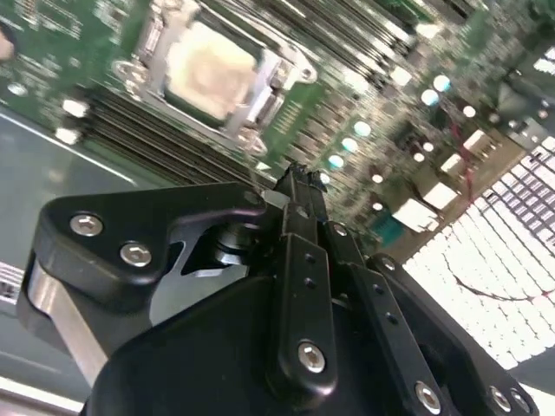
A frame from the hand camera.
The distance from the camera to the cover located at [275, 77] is eight inches.
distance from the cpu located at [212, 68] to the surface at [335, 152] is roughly four inches
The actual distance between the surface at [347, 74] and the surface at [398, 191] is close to three inches.
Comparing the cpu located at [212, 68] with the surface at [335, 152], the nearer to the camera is the cpu located at [212, 68].
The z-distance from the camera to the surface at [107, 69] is eight inches.
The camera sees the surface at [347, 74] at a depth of eight inches.
